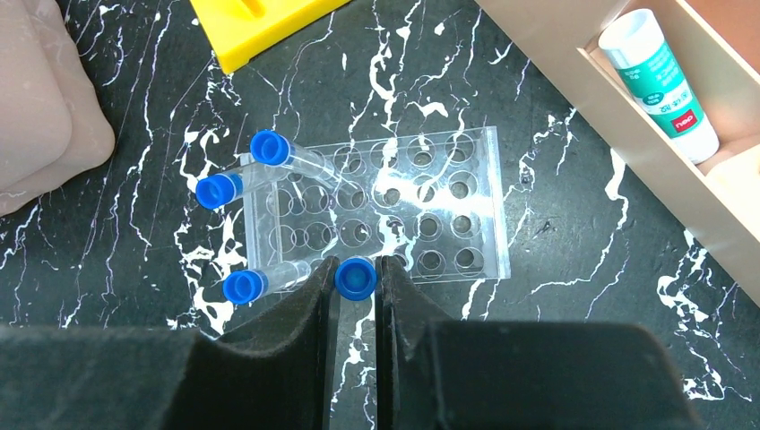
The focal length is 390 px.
**Question:** If the blue cap at (x=355, y=275) were slid straight toward the white lid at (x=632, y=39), would it move right or left across the image?
**Answer:** right

**Question:** To separate the blue cap at (x=355, y=275) from the white lid by inserting the gripper between them, on which side of the blue cap at (x=355, y=275) does it enter in the image, right or left?
**Answer:** right

**Question:** Should someone behind the camera, looking the same way, grab the tube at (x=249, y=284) with their right or left hand if they want to reach across their body?
**Answer:** right

**Question:** If the gripper ignored the item closer to the image's top edge, which of the white lid or the tube would it pick?
**Answer:** the tube

